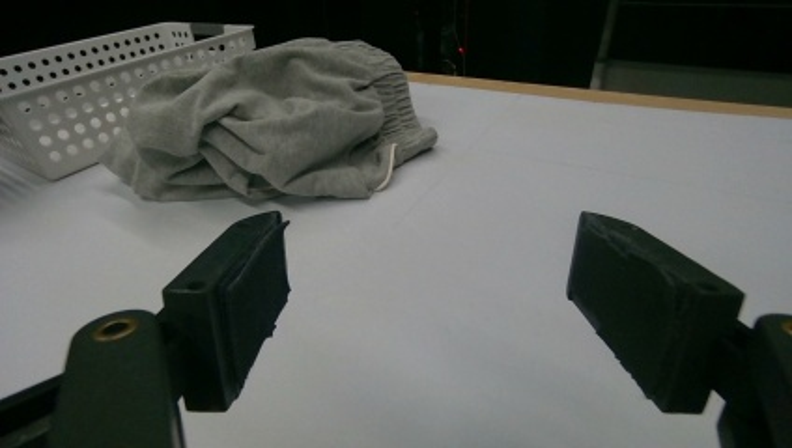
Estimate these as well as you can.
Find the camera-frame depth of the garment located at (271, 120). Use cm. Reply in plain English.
Measured from the camera, the garment located at (271, 120) is 28.3 cm away.
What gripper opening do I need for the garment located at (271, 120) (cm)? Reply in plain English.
The real-world width of the garment located at (271, 120) is close to 11.8 cm.
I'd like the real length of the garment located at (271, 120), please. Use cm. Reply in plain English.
The longest side of the garment located at (271, 120) is approximately 23.2 cm.
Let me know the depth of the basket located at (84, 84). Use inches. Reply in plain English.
From the lens, the basket located at (84, 84) is about 14.9 in away.
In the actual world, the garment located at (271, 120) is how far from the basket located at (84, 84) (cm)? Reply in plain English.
The distance separating the garment located at (271, 120) and the basket located at (84, 84) is roughly 23.3 cm.
